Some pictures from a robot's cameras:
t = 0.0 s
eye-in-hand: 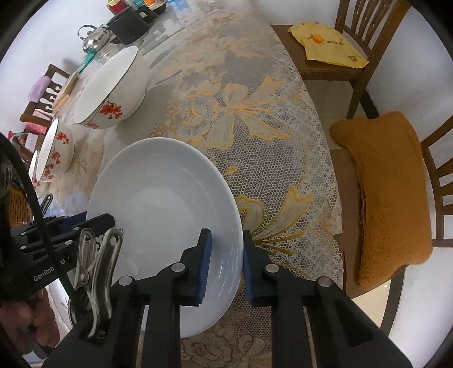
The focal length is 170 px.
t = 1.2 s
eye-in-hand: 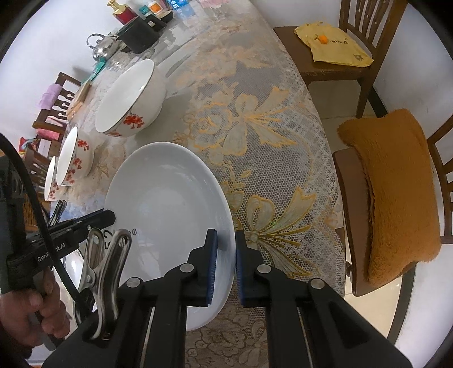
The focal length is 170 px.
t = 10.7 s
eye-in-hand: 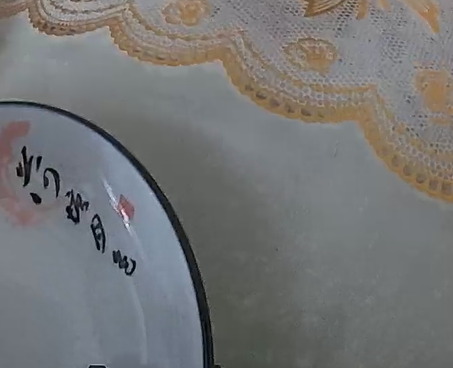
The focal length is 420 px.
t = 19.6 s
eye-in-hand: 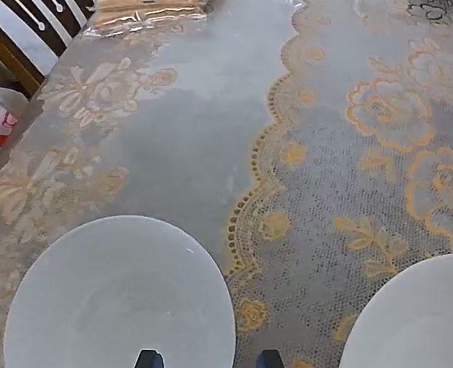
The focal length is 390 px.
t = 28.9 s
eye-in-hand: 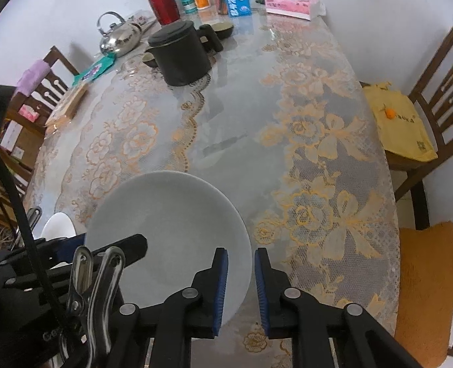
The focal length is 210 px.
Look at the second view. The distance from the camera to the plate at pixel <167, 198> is 16 centimetres.
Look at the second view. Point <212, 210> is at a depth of 13 centimetres.
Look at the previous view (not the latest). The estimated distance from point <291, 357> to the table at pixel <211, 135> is 17 centimetres.
